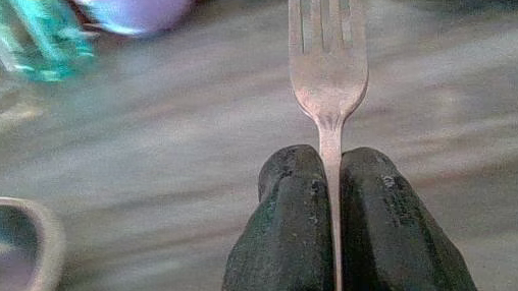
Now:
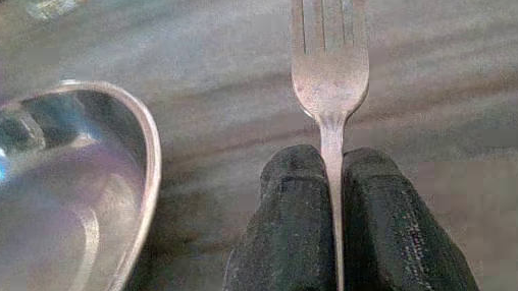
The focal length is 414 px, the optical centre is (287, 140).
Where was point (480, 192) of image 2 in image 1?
hidden
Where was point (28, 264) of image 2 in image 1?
out of view
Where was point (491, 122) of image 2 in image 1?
hidden
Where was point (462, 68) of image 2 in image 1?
hidden
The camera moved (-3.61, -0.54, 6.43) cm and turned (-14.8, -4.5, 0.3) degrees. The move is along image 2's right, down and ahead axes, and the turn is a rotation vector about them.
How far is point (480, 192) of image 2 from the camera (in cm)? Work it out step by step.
In image 1: hidden, so can't triangulate
Depth by eye ≈ 11.3 cm
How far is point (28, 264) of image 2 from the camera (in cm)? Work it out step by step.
In image 1: out of view, so can't triangulate
Depth by eye ≈ 15.0 cm
